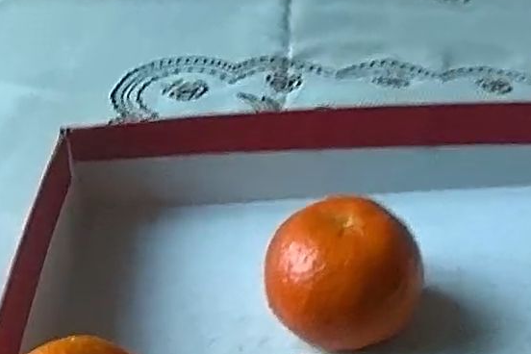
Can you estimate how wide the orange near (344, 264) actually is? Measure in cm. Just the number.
4.3

